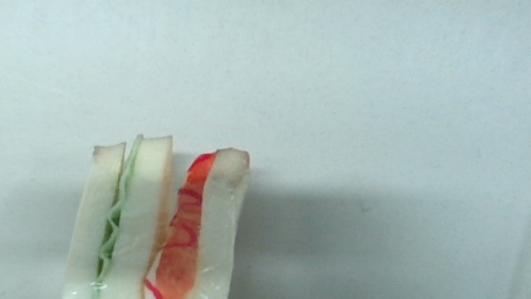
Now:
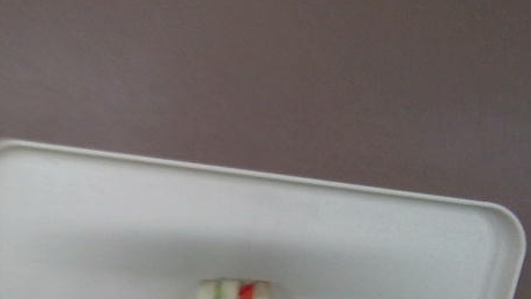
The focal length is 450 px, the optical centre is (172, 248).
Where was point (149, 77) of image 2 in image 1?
out of view
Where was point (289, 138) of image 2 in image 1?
out of view
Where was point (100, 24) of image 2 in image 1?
out of view
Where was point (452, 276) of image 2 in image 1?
[511, 94]
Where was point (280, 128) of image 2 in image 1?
out of view
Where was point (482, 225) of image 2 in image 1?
out of view
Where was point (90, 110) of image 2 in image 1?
out of view
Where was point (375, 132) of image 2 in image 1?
out of view
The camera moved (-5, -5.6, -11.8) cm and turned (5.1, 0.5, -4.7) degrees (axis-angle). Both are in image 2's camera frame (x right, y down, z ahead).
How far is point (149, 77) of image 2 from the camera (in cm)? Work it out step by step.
Same point in image 1: out of view, so can't triangulate
Depth ≈ 28.6 cm
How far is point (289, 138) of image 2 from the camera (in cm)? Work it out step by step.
Same point in image 1: out of view, so can't triangulate
Depth ≈ 29.6 cm
